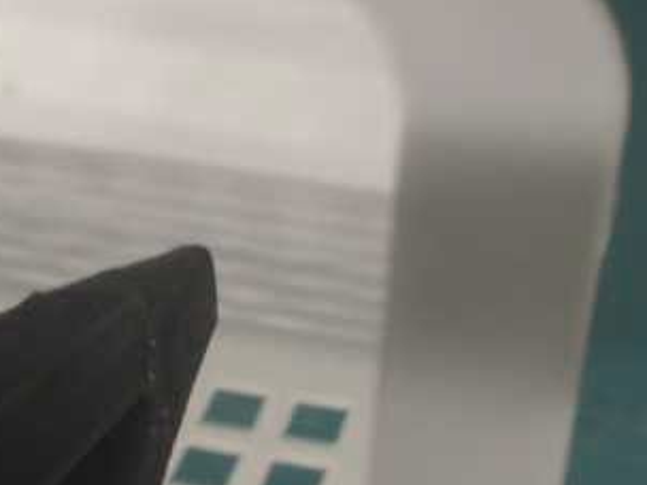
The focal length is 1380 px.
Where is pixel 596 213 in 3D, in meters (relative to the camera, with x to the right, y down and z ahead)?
(0.021, -0.002, 0.103)

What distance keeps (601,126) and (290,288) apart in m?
0.157

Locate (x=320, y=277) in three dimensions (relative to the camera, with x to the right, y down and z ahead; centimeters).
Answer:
(-0.1, 0.6, 25.2)

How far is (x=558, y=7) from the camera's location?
0.319 ft

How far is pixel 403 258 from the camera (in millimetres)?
109

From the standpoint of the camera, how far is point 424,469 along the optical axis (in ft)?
0.383

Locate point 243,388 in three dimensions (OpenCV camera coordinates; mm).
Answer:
(-14, 26, 248)

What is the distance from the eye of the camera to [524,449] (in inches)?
4.46

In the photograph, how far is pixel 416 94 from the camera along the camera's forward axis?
0.336 feet

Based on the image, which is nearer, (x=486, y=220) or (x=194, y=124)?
(x=486, y=220)

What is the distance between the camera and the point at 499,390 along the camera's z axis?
112mm

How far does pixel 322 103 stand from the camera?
0.775 ft

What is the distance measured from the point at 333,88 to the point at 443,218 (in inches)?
5.13

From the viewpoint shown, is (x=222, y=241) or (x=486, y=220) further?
(x=222, y=241)

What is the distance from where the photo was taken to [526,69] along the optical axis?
0.099 metres

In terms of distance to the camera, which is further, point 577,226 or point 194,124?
point 194,124

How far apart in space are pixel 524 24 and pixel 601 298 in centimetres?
14.7

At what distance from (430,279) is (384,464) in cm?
1.9

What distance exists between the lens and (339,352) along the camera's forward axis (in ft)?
0.841

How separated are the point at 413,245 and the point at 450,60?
1.6 cm

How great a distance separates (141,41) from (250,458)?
0.240 ft
